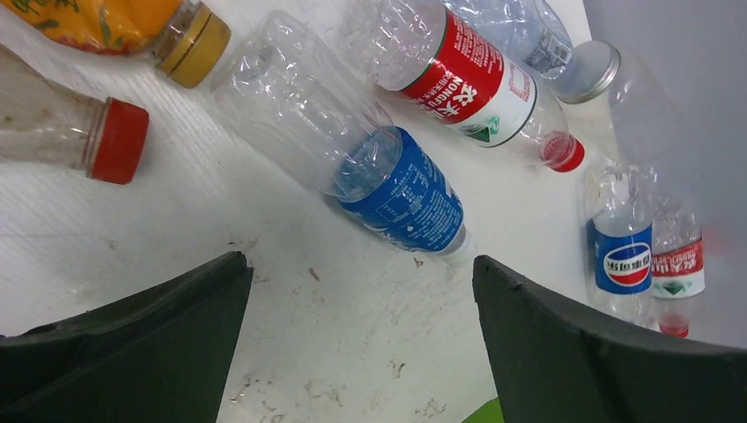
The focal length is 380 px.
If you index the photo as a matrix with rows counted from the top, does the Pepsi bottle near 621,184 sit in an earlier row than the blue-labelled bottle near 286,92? no
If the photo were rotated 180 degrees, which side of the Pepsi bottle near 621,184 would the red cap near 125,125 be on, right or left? right
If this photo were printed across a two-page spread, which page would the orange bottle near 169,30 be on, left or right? left
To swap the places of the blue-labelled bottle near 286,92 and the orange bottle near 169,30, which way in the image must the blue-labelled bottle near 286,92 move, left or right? left
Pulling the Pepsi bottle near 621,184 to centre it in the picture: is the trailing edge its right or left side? right
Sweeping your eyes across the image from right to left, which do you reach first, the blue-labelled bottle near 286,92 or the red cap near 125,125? the blue-labelled bottle
